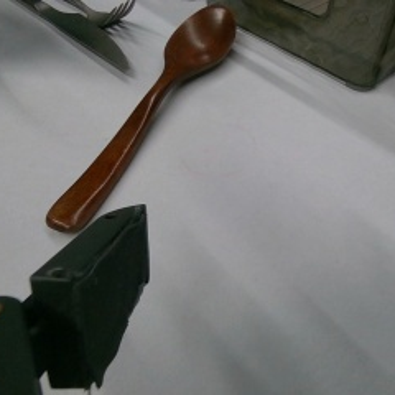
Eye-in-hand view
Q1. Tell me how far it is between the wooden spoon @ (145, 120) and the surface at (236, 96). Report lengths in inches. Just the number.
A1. 2

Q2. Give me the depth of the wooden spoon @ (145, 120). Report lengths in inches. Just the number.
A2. 7

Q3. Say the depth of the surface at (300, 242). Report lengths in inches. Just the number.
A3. 5

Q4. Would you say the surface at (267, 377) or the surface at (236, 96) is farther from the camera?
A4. surface at (236, 96)

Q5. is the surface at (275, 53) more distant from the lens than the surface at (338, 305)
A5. yes

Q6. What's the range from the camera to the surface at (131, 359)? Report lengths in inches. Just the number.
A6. 5

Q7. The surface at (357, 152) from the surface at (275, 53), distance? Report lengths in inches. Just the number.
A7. 4

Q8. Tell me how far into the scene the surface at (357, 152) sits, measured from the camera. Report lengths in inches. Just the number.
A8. 7

